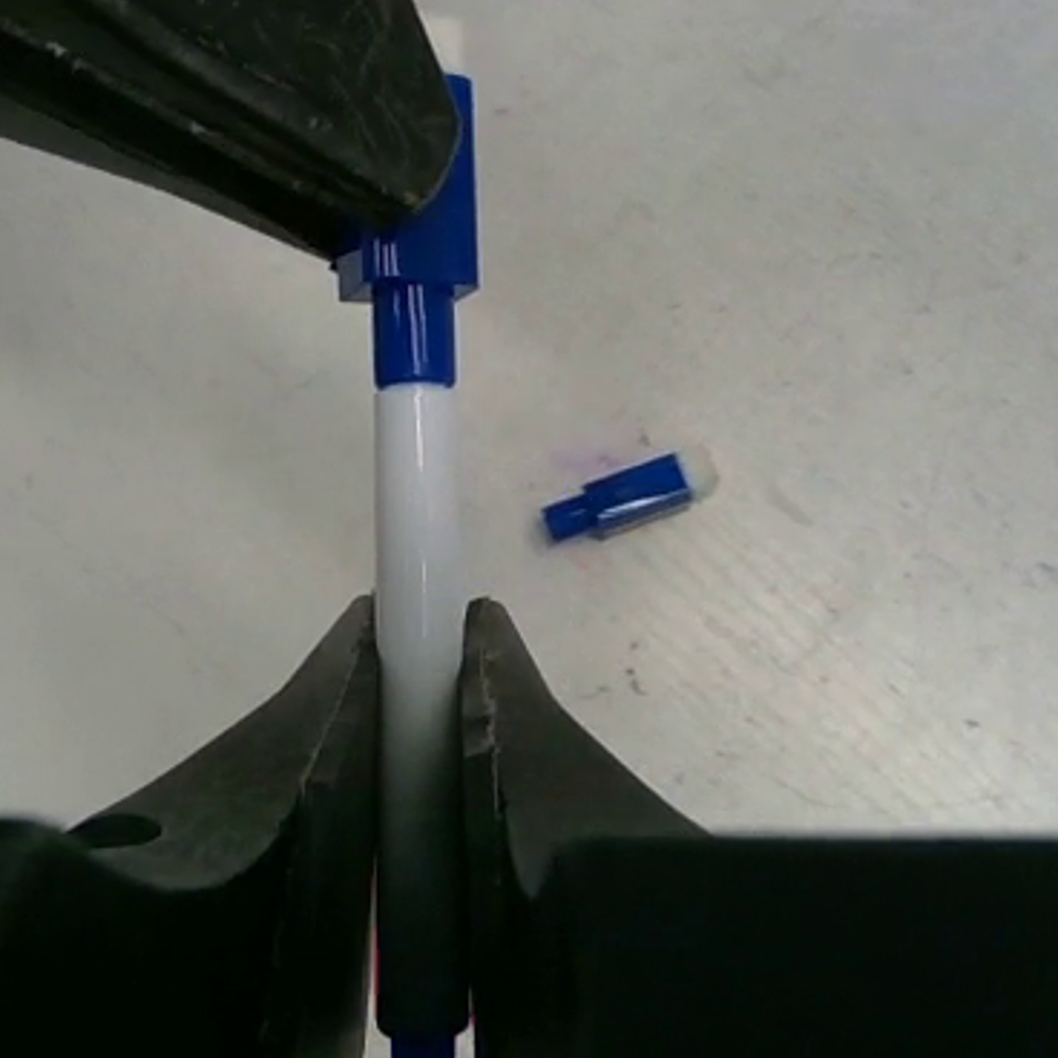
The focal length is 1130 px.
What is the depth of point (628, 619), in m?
0.260
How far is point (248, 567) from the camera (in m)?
0.272
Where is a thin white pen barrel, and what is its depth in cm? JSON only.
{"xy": [424, 1004], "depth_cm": 11.4}
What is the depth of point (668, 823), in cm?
8.0
